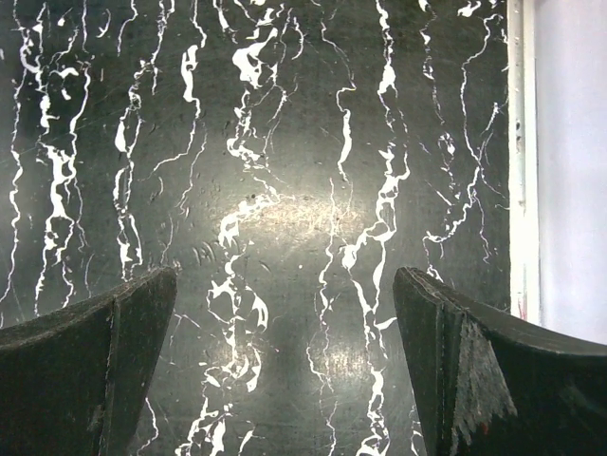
Tell me whether point x=46, y=344 is closer to the camera than point x=516, y=258.
1. Yes
2. No
1. Yes
Next, the distance between point x=345, y=89 and point x=538, y=148.
1. 9.5 cm
2. 18.5 cm
3. 35.8 cm
2. 18.5 cm
what is distance of point x=238, y=388 to the camera
1. 18.1 cm
2. 53.7 cm
3. 31.2 cm
3. 31.2 cm
Need depth of point x=538, y=148 from the camera.
1. 33.8 cm
2. 22.5 cm
1. 33.8 cm
